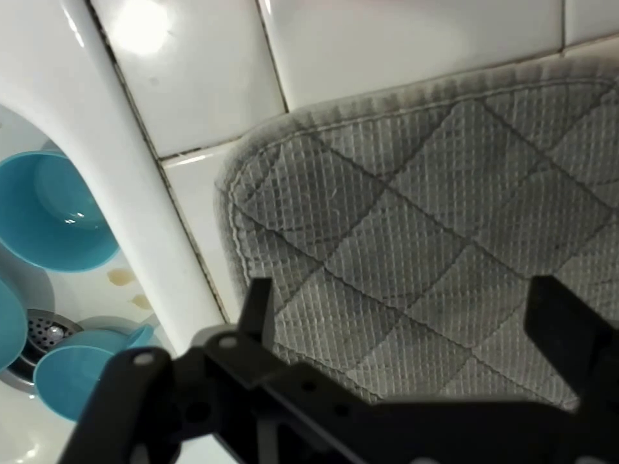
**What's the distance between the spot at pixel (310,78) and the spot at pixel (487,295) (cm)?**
Just about 12.8 cm.

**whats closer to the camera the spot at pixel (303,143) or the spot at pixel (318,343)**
the spot at pixel (303,143)

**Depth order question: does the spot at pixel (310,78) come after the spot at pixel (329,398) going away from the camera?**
yes

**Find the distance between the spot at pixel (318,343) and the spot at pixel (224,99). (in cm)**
My estimate is 12.2 cm.

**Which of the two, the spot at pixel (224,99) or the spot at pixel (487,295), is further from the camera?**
The spot at pixel (487,295) lies farther out.

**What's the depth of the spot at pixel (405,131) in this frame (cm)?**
18.4 cm.

